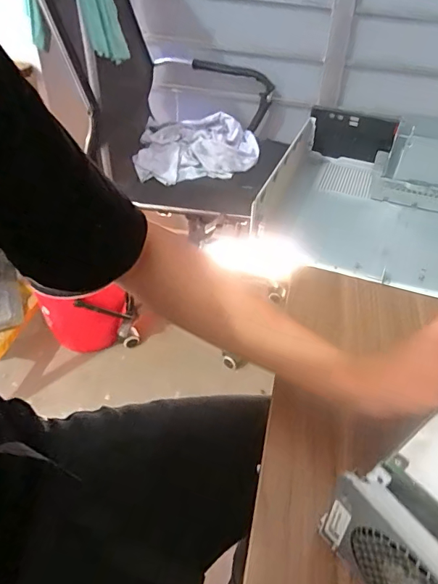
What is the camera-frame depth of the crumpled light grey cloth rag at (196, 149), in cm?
119.6
